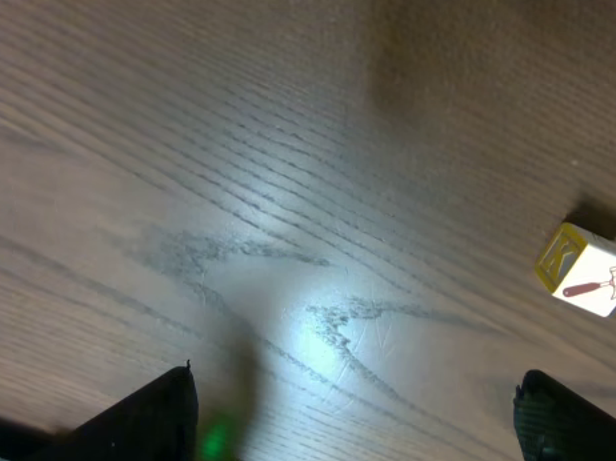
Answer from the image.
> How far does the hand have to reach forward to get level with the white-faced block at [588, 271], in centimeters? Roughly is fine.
approx. 10 centimeters
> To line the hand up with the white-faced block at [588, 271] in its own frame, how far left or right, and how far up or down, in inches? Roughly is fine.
right: 4 inches / down: 1 inch
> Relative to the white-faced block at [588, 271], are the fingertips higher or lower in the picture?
lower
